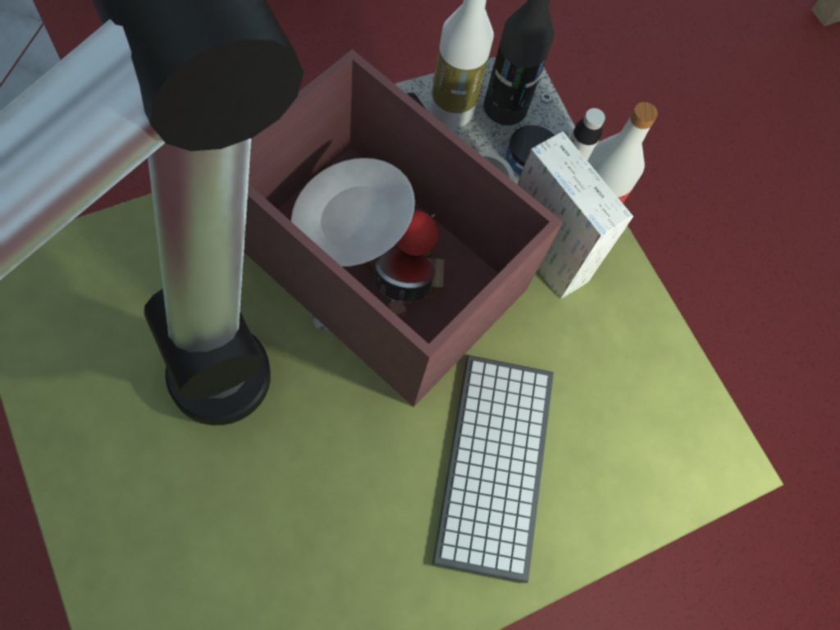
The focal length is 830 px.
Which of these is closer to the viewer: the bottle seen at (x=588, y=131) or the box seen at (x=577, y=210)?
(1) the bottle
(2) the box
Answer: (2)
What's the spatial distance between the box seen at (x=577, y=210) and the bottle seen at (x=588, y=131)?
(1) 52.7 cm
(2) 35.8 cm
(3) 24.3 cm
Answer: (3)
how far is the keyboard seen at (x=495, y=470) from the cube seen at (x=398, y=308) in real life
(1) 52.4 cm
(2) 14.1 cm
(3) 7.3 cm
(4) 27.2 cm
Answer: (4)
